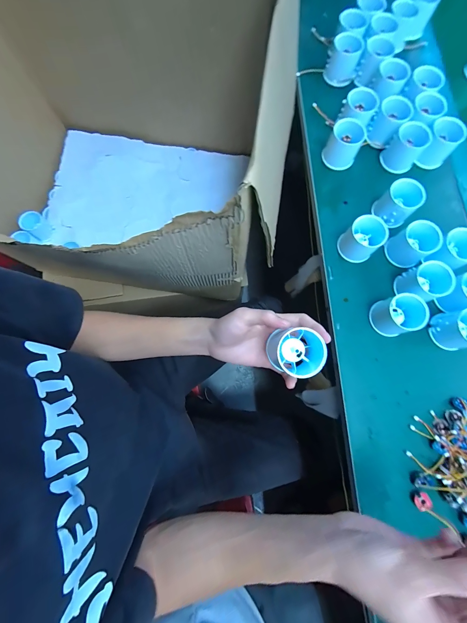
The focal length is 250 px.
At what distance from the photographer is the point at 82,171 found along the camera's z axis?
66.4 cm

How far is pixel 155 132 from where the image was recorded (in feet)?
2.742

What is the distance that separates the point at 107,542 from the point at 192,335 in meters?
0.230

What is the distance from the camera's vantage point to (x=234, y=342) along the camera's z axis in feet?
1.017

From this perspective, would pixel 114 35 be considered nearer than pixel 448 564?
No

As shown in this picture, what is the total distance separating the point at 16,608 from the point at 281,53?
62.0cm

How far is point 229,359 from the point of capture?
0.333 m

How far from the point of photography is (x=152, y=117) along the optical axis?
0.794 m

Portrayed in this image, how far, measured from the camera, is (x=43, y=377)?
241 mm

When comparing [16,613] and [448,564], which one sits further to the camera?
[448,564]

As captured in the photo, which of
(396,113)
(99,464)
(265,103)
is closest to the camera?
(99,464)

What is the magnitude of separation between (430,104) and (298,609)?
88.7cm

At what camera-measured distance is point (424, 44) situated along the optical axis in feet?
1.634

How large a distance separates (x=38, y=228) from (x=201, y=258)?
1.641 feet

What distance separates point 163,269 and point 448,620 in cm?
49.6

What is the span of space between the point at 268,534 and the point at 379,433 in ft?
0.654

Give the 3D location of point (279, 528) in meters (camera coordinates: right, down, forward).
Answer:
(0.050, 0.233, 0.268)

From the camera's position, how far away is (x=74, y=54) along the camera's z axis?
59.8 cm

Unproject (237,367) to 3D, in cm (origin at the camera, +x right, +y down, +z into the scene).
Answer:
(1.8, 24.1, 106.7)

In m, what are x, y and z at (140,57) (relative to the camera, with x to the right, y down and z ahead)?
(-0.240, -0.657, 0.644)

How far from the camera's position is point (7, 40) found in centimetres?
54.5

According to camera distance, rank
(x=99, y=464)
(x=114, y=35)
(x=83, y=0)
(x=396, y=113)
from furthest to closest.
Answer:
(x=114, y=35) > (x=83, y=0) > (x=396, y=113) > (x=99, y=464)
